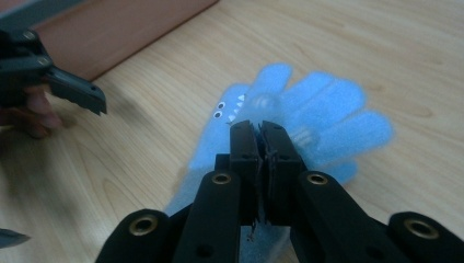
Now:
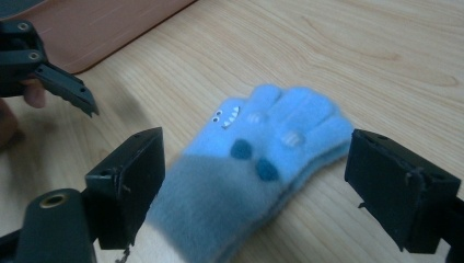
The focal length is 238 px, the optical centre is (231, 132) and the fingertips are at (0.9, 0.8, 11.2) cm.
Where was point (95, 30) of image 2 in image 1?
[88, 50]
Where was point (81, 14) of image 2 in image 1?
[75, 35]
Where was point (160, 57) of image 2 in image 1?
[156, 79]
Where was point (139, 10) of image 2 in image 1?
[133, 29]
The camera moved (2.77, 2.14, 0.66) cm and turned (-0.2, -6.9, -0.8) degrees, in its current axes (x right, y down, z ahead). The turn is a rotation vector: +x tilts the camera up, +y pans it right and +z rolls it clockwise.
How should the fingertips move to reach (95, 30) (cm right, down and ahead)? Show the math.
Same point in image 1: (88, 50)
Lens distortion: small
Without the rotation = (88, 50) rotated by (0.2, 6.9, 0.8) degrees = (125, 52)
Disparity in x = 125 − 95 = 30 px
Pixels from centre = 125 − 231 = -106 px
Depth = (focal length × move right − pixels from centre × move ahead) / disparity = (238 × 2.77 − (-106) × 0.66) / 30 = (659.26 − (-69.96)) / 30 = 729.22 / 30 = 24.3 cm
Right of the camera = (x − centre x) × depth / focal length = (95 − 231) × 24.3 / 238 = -13.9 cm
Down from the camera = (y − centre y) × depth / focal length = (30 − 132) × 24.3 / 238 = -10.4 cm
Offset = (right, down, depth) − fingertips = (-13.9, -10.4, 24.3) − (0.9, 0.8, 11.2) = (-14.8, -11.2, 13.1) cm
Is that point where the fingertips would close? no
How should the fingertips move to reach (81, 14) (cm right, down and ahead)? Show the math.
Same point in image 1: (75, 35)
Lens distortion: small
Without the rotation = (75, 35) rotated by (0.2, 6.9, 0.8) degrees = (114, 39)
Disparity in x = 114 − 81 = 33 px
Pixels from centre = 114 − 231 = -117 px
Depth = (focal length × move right − pixels from centre × move ahead) / disparity = (238 × 2.77 − (-117) × 0.66) / 33 = (659.26 − (-77.22)) / 33 = 736.48 / 33 = 22.3 cm
Right of the camera ≈ -14.2 cm
Down from the camera ≈ -11.1 cm
Offset = (right, down, depth) − fingertips = (-14.2, -11.1, 22.3) − (0.9, 0.8, 11.2) = (-15.1, -11.9, 11.1) cm
Is that point where the fingertips would close? no
